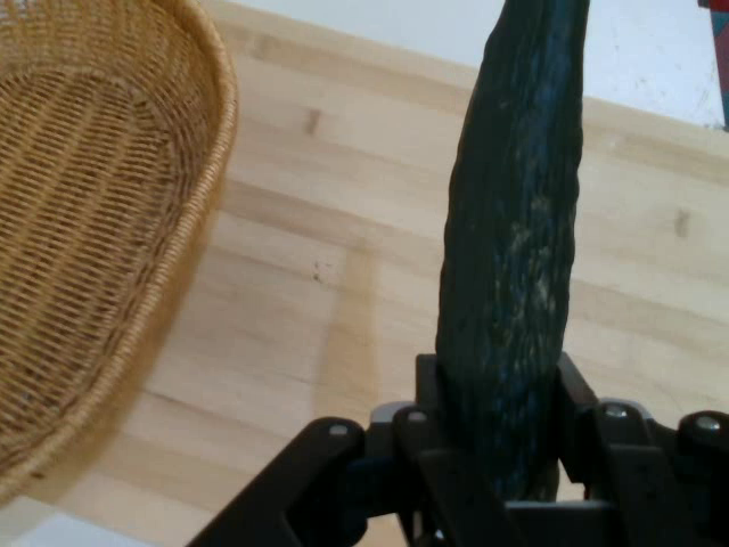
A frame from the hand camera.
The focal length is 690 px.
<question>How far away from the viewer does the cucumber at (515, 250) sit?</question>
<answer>About 15.4 centimetres</answer>
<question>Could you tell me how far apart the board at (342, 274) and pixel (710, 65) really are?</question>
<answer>About 31.5 centimetres</answer>
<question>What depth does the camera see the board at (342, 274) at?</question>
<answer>About 42.6 centimetres</answer>
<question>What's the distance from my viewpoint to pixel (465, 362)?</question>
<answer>About 16.0 centimetres</answer>
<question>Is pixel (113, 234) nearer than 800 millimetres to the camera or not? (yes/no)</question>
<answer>Yes</answer>
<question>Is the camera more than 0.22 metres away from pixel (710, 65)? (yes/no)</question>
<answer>Yes</answer>
